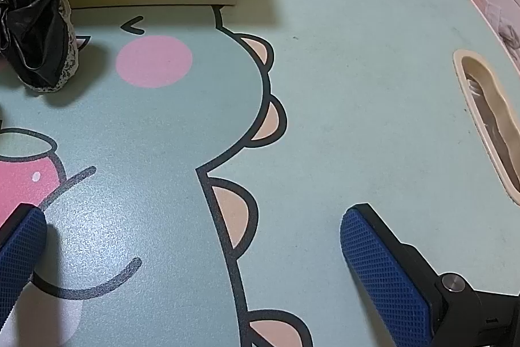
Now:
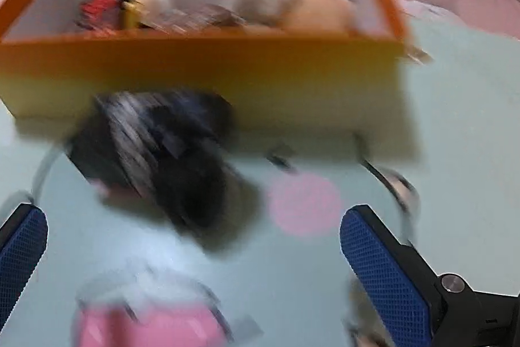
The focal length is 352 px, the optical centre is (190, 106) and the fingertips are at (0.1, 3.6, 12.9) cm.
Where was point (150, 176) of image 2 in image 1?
out of view
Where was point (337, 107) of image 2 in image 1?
out of view
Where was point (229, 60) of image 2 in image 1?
out of view
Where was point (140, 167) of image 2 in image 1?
out of view
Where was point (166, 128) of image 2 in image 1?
out of view
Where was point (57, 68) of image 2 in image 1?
out of view
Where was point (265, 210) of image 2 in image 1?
[111, 66]
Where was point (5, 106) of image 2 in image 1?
out of view
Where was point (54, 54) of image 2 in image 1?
out of view
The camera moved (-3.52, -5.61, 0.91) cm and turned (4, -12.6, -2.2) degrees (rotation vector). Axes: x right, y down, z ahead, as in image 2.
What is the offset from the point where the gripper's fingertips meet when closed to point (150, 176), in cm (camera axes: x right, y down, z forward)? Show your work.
Same point in image 1: out of view, so can't triangulate
Depth by eye ≈ 13.9 cm
Right of the camera = (x − centre x) × depth / focal length = (150 − 190) × 13.9 / 352 = -1.6 cm
Down from the camera = (y − centre y) × depth / focal length = (176 − 106) × 13.9 / 352 = 2.8 cm
Offset = (right, down, depth) − fingertips = (-1.6, 2.8, 13.9) − (0.1, 3.6, 12.9) = (-1.7, -0.8, 1.0) cm
If I closed now, would that point be between the fingertips? maybe
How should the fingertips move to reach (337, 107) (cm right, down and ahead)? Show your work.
Same point in image 1: out of view, so can't triangulate
Depth by eye ≈ 16.2 cm
Right of the camera ≈ 7.2 cm
Down from the camera ≈ 0.1 cm
Offset = (right, down, depth) − fingertips = (7.2, 0.1, 16.2) − (0.1, 3.6, 12.9) = (7.1, -3.5, 3.3) cm
If I closed now, would that point be between the fingertips? no
